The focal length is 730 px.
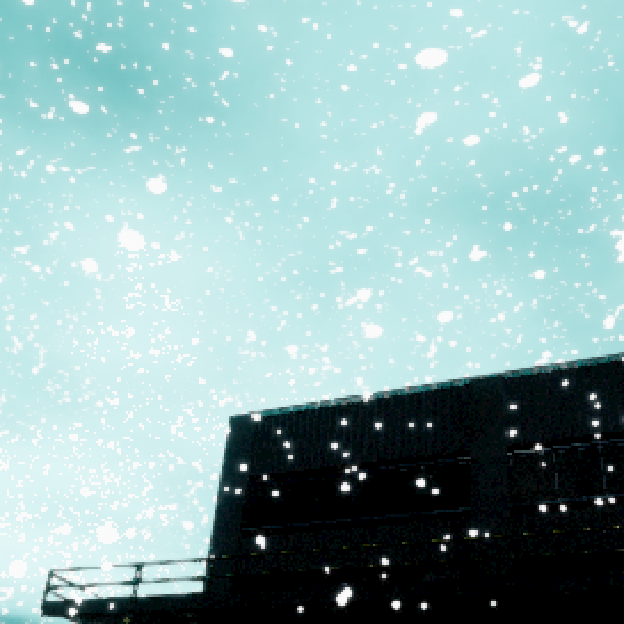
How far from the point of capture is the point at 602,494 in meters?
18.0

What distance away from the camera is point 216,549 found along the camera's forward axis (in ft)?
69.2

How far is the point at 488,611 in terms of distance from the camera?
16.1 meters

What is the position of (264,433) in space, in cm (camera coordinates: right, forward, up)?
(-155, 2345, -418)

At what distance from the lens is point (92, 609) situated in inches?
703

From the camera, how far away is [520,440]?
19.7m

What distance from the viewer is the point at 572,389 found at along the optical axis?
20.1 m

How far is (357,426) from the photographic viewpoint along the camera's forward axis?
2215 cm

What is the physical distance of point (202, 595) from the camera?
16.7 m

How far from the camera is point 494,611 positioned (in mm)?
16102
